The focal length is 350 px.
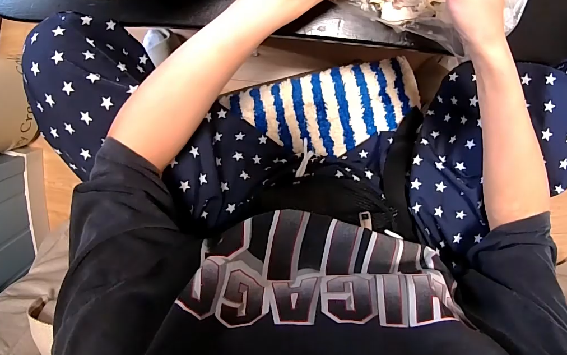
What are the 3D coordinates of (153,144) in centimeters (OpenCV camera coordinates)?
(-10.9, -2.5, 27.2)

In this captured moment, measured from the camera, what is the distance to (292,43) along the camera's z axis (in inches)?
28.94

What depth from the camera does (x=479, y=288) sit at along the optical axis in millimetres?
276

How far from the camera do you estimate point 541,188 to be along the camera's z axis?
277 mm

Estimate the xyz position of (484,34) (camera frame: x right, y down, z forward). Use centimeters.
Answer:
(15.7, -11.3, 22.3)

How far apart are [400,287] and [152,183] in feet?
0.726

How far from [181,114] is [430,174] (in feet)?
0.947

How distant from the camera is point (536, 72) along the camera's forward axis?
29.1 centimetres

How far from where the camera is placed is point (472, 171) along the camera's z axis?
0.356 meters

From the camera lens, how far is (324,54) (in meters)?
0.755

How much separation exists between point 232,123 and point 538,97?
357 millimetres

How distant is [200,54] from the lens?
24.3 centimetres

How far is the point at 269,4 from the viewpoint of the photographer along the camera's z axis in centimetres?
22.3

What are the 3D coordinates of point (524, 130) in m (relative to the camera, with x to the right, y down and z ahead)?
(0.221, -0.040, 0.259)

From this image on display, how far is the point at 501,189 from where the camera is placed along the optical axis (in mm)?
296

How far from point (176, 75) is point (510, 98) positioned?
0.918ft
